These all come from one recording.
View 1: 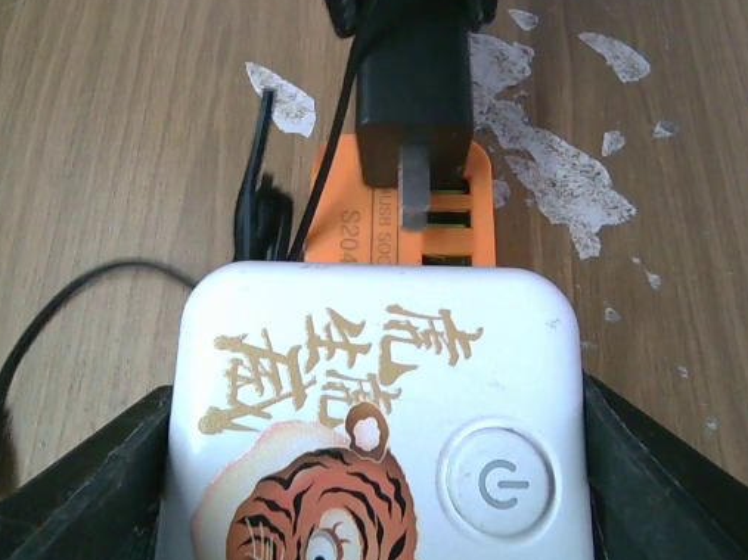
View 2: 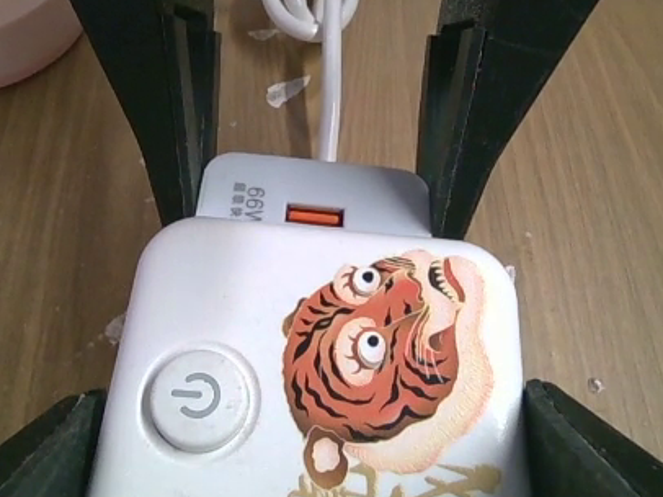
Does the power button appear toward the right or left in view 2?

Left.

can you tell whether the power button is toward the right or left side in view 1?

Right.

